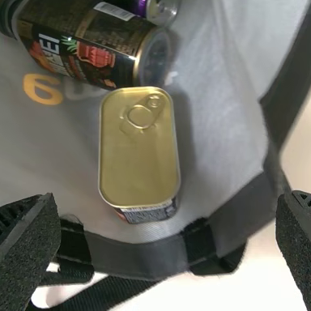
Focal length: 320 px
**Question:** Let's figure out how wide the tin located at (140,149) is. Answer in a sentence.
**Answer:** The tin located at (140,149) has a width of 5.8 cm.

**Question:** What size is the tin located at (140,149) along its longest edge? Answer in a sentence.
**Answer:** In the real world, the longest dimension of the tin located at (140,149) is about 10.7 cm.

